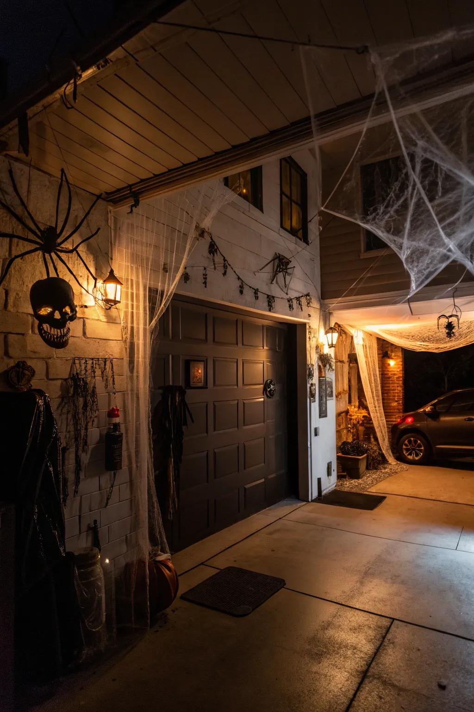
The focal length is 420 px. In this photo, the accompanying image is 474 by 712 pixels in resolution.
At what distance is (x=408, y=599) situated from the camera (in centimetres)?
357

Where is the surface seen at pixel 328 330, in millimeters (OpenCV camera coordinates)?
(1621, -445, 7359)

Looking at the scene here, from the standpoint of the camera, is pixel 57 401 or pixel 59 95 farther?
pixel 57 401

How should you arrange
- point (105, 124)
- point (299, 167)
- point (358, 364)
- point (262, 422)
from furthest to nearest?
point (358, 364) > point (299, 167) > point (262, 422) > point (105, 124)

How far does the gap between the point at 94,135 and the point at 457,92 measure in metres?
1.99

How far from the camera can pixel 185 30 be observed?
1.72 m

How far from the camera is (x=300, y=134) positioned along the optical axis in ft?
8.11

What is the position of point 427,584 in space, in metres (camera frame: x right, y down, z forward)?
(1.74, 2.09, 3.83)

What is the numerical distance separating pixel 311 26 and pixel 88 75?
1.02 m

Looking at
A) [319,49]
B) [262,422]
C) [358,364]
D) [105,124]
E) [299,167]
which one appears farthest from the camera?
[358,364]

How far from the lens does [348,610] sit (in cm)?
340

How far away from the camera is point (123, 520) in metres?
3.42

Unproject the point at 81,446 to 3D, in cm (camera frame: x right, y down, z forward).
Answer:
(-115, 67, 309)

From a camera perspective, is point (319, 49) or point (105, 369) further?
point (105, 369)

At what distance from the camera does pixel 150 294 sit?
12.4 ft

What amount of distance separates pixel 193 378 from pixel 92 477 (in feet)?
5.83

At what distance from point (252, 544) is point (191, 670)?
6.90 ft

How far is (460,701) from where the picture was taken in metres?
2.42

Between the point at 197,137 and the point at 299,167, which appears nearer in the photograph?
the point at 197,137

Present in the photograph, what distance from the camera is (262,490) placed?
602cm

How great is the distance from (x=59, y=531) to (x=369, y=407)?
7360 millimetres

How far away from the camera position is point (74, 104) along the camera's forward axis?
217 centimetres

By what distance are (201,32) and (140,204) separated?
2.03 meters
